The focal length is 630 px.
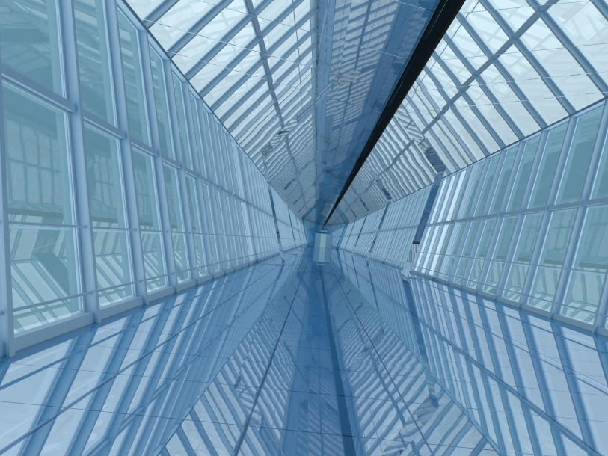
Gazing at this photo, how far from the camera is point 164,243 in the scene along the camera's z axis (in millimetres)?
11274

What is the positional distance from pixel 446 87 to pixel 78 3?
29.9m

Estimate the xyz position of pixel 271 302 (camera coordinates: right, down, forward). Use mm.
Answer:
(-517, 1139, 11141)

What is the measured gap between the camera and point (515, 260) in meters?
30.9

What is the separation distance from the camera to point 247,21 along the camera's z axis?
9.00 metres

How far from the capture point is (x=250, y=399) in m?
4.63

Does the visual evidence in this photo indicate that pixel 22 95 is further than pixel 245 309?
Yes

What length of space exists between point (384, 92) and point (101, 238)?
16.7m

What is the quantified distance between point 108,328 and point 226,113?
1246 cm

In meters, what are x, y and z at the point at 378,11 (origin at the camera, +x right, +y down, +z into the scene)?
(0.88, -2.47, 7.10)

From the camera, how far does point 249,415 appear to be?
4258 mm

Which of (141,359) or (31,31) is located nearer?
(141,359)

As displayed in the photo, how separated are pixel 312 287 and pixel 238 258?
577cm

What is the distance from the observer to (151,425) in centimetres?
387

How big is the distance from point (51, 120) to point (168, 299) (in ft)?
77.7

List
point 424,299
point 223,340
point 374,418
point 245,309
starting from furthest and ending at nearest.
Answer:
point 424,299, point 245,309, point 223,340, point 374,418

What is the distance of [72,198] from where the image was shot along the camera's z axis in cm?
5685

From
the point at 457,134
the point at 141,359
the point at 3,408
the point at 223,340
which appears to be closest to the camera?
the point at 3,408

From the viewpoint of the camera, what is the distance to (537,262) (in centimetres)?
1508

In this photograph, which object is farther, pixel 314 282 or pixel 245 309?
pixel 314 282

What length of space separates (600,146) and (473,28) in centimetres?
726

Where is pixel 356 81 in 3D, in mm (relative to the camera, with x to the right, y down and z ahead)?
(894, -2440, 10657)

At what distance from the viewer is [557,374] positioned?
22.0 feet
